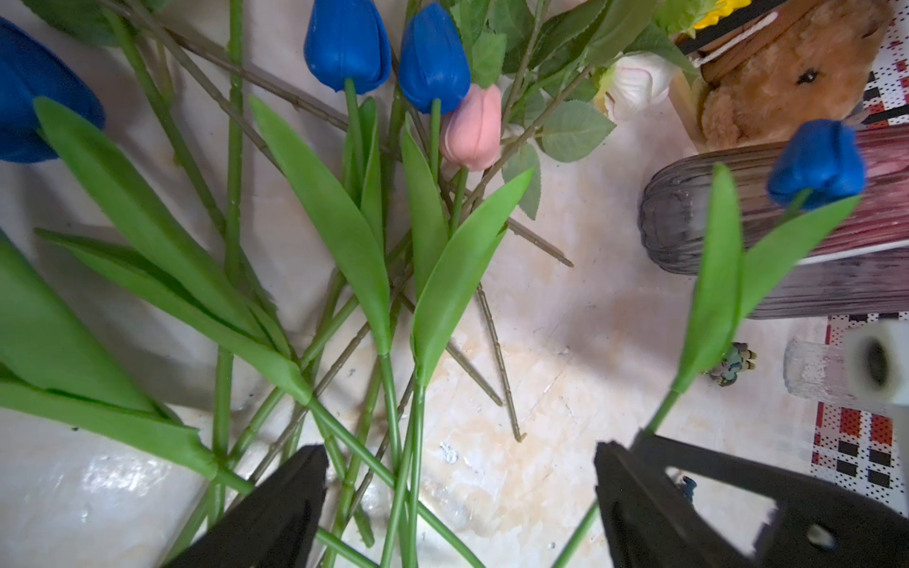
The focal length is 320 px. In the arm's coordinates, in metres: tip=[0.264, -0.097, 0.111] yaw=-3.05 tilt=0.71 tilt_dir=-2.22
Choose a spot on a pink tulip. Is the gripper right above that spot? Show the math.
Pink tulip: pixel (472, 128)
Going straight down, the gripper lands at: (372, 381)
Gap right in the image ≈ 0.041 m
Gap up in the image ≈ 0.127 m
Image right, in the arm's axes = (cos(yaw), sin(yaw)) = (cos(-3.05), sin(-3.05)) = (-0.996, -0.091)
Image up, in the arm's axes = (-sin(yaw), cos(yaw)) = (0.091, -0.996)
Move = gap right × image right + gap up × image up = 0.041 × (-0.996, -0.091) + 0.127 × (0.091, -0.996) = (-0.029, -0.130) m
Goal = tip + move = (0.264, -0.097) + (-0.029, -0.130) = (0.235, -0.227) m
Length of the move = √((-0.029)² + (-0.130)²) = 0.133 m
Lined up (within 0.02 m)? 0.133 ≥ 0.02, so no
